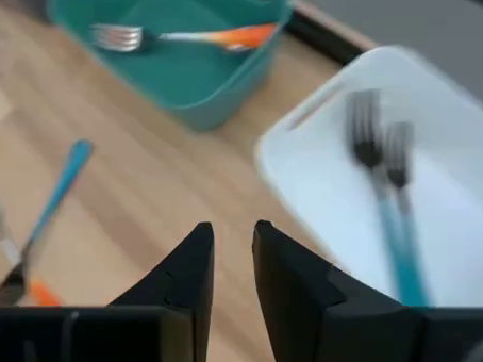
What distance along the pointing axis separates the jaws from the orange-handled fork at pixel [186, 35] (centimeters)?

about 27.3 centimeters

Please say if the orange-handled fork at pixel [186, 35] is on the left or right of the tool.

left

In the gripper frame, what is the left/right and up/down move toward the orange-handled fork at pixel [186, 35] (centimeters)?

2.8 centimeters to the left, then 6.5 centimeters up

